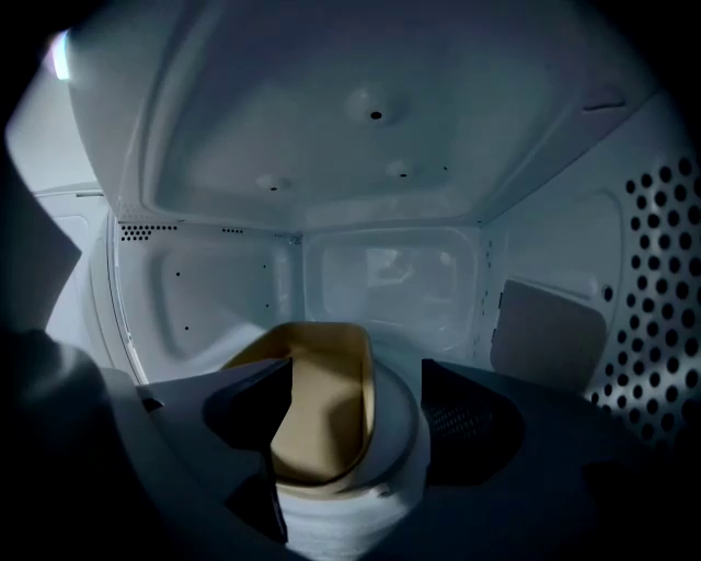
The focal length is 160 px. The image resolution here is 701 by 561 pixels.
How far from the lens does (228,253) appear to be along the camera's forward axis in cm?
18.8

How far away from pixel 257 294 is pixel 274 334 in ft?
0.377

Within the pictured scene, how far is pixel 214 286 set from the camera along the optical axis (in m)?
0.175

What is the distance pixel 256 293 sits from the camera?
237mm

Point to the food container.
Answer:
[323, 412]

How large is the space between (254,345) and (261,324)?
12.5cm

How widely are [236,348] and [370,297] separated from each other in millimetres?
206

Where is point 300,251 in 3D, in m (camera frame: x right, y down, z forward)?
(-0.091, -0.051, 0.284)

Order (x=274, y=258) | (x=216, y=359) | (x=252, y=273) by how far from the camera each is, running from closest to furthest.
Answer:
(x=216, y=359)
(x=252, y=273)
(x=274, y=258)

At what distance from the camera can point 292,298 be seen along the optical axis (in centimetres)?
28.2

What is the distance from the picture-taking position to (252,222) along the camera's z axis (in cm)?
19.1

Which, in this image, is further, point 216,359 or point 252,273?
point 252,273

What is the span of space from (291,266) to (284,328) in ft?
0.431

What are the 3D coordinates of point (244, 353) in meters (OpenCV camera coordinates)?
(-0.093, 0.063, 0.122)

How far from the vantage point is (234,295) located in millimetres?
204

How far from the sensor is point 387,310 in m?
0.231

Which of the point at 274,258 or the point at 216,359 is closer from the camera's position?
the point at 216,359

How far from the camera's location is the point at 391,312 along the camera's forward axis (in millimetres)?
228
